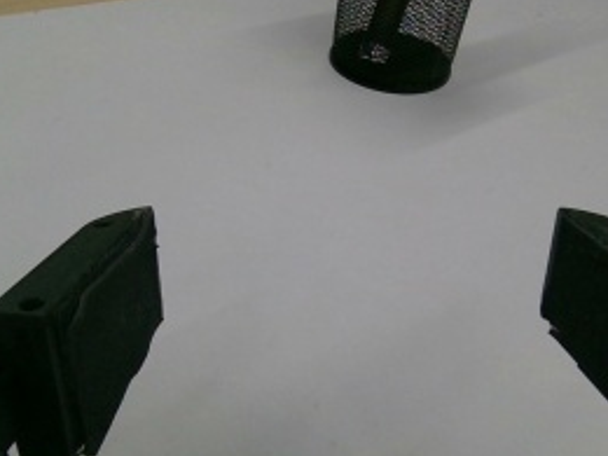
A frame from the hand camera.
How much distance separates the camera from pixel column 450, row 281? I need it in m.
0.209 meters

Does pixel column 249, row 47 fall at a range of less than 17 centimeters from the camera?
nope

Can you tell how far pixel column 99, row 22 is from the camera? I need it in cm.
36.0 centimeters

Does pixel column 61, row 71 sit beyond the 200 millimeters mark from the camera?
yep

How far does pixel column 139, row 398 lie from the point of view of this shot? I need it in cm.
16.2 centimeters

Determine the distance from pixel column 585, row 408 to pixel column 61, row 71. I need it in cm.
31.7 centimeters

